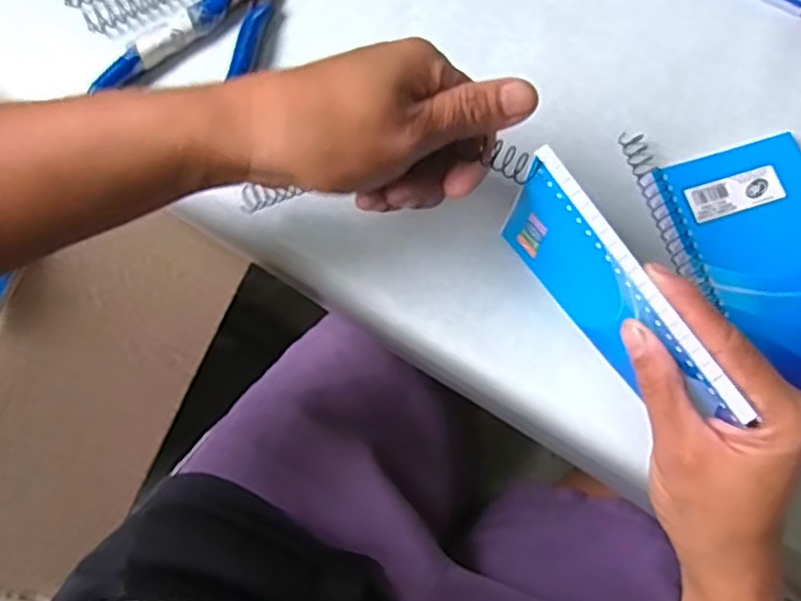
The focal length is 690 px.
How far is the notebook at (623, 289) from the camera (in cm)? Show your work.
Edge pixels: (532, 157), (745, 427)
Actual size ≈ 14.9 cm
Size in pixels = √((745 − 532)² + (427 − 157)²) = 344 px
Depth = focal length × actual size ÷ size in pixels = 690 × 14.9 ÷ 344 = 29.9 cm
